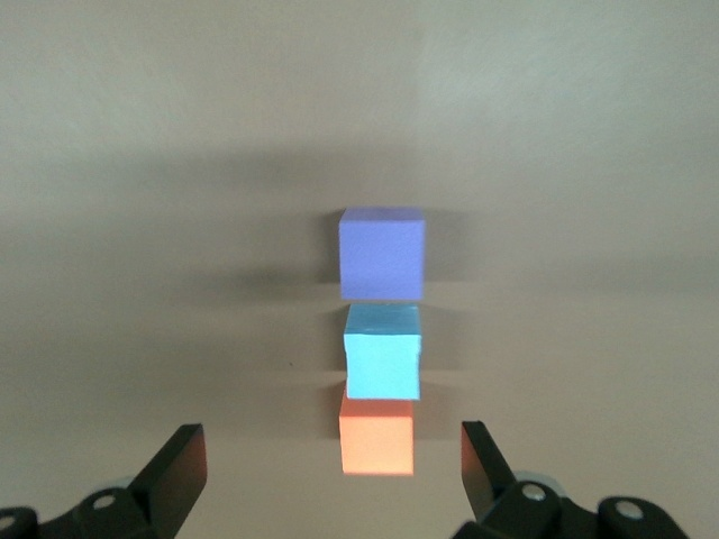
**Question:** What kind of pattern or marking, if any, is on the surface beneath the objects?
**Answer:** The surface is plain, with only soft shadows and no printed pattern.

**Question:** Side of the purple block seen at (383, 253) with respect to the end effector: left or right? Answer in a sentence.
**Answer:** For the purple block seen at (383, 253), it's right.

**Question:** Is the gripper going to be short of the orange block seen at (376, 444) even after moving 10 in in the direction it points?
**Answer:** No.

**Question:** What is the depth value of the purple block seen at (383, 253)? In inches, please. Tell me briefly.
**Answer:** 12.2 in.

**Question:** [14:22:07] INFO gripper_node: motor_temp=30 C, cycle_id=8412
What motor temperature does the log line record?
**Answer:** 30 C

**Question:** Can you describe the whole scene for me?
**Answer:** Three coloured blocks, one purple-blue, one light blue and one orange, sit in a line on a plain greyish-beige surface. Two black gripper fingers reach in from the bottom corners, and soft shadows fall to the sides of the blocks.

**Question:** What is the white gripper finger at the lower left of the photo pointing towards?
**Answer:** The gripper finger is black, not white.

